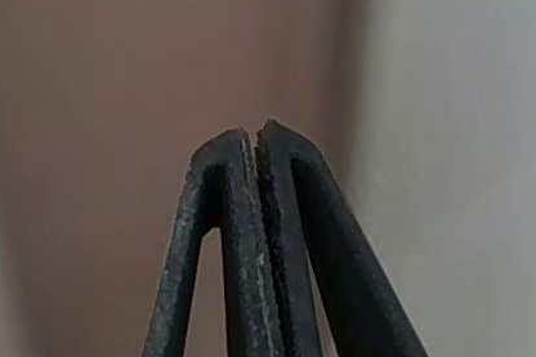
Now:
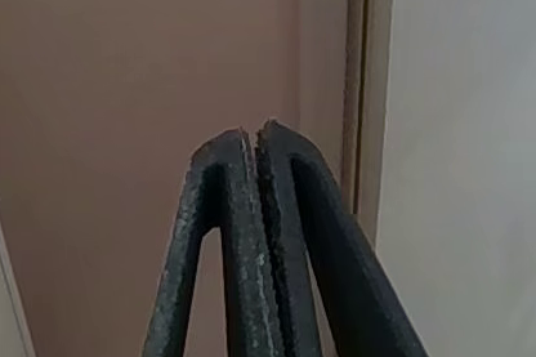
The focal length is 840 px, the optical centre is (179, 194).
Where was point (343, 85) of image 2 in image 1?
[330, 43]
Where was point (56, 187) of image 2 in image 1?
[35, 137]
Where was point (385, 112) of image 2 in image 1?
[372, 72]
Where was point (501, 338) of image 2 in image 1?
[478, 297]
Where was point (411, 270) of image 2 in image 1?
[392, 229]
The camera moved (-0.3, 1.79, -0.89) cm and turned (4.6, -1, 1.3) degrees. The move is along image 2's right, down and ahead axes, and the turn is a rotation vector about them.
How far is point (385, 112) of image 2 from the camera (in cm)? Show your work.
In image 1: (372, 72)
Lens distortion: small
Corrected for the turn = (372, 72) rotated by (-4.6, 1, -1.3) degrees = (384, 135)
Disparity in y = 135 - 112 = 23 px
Pixels from centre = 135 - 194 = -59 px
Depth = (focal length * move down - pixels from centre * move ahead) / disparity = (840 * 1.79 - (-59) * (-0.89)) / 23 = (1503.6 - 52.51) / 23 = 1451.09 / 23 = 63.1 cm
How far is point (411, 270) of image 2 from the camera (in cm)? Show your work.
In image 1: (392, 229)
Lens distortion: small
Corrected for the turn = (392, 229) rotated by (-4.6, 1, -1.3) degrees = (411, 292)
Disparity in y = 292 - 270 = 22 px
Pixels from centre = 292 - 194 = 98 px
Depth = (focal length * move down - pixels from centre * move ahead) / disparity = (840 * 1.79 - 98 * (-0.89)) / 22 = (1503.6 - (-87.22)) / 22 = 1590.82 / 22 = 72.3 cm
